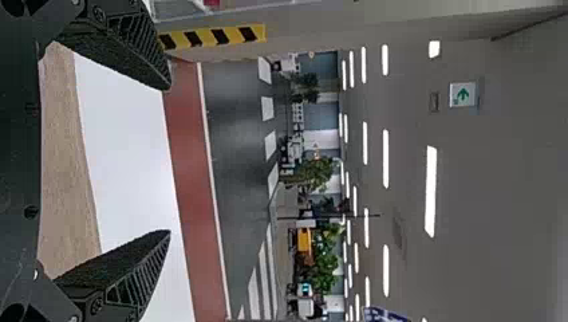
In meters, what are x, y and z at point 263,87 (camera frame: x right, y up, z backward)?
(-0.490, 1.679, -6.790)

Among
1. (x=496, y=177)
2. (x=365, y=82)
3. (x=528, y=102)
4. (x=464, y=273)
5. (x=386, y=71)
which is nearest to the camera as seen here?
(x=528, y=102)

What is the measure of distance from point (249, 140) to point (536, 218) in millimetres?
3954

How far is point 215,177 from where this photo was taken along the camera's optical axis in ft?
10.827

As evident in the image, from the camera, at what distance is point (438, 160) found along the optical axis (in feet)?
12.203

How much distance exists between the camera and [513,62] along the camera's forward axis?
226.3 cm

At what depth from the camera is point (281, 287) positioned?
7.490 m

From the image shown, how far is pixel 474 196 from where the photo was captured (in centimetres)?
292.6

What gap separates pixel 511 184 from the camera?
2381mm

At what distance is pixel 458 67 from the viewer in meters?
3.097

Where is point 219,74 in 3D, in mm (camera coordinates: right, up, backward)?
(-809, 1059, -3601)

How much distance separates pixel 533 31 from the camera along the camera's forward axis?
2.057 metres

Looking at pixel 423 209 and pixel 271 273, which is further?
pixel 271 273

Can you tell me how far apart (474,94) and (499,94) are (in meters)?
0.252

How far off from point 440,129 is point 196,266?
3.252 meters

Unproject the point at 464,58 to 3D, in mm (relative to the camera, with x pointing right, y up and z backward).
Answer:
(1869, 1052, -2985)

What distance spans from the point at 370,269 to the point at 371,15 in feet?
26.443

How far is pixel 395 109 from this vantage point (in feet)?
18.061

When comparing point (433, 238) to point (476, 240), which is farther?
point (433, 238)

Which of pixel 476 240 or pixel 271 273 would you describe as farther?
pixel 271 273

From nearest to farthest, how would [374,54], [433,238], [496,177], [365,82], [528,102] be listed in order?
[528,102] → [496,177] → [433,238] → [374,54] → [365,82]

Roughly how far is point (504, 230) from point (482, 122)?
3.239 feet

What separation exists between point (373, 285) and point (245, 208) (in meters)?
5.562
